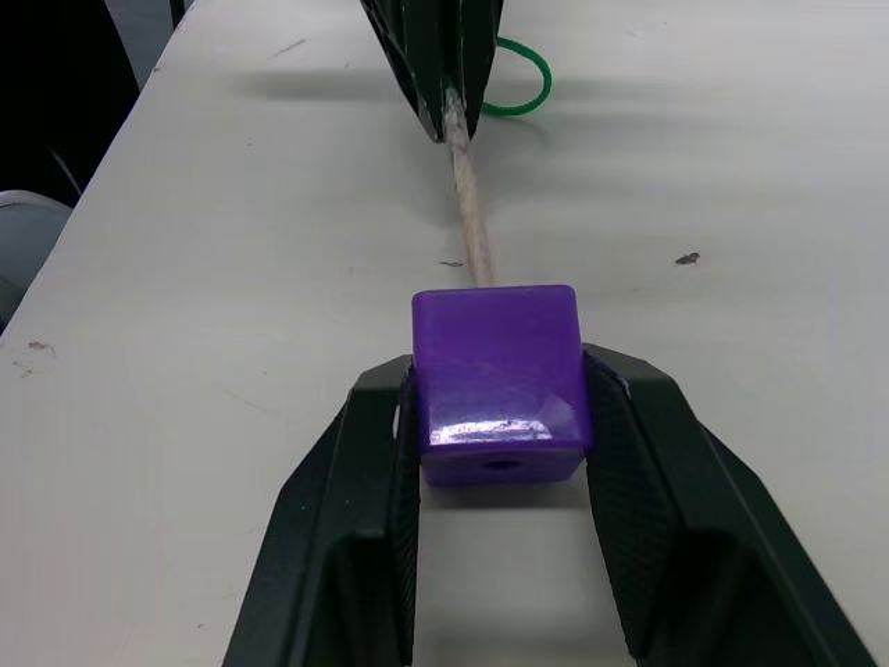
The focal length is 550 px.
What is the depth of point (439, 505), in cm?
10.0
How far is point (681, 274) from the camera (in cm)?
12.8
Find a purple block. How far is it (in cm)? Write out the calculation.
Position in the image: (497, 353)
Endpoints: (496, 288), (506, 482)
Span in the image = sqrt((506 - 496)^2 + (482 - 288)^2) = 194 px
Actual span ≈ 3.4 cm
Depth = focal length * actual span / span in the image = 550 * 3.4 / 194 = 9.6 cm
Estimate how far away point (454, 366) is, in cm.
8.9
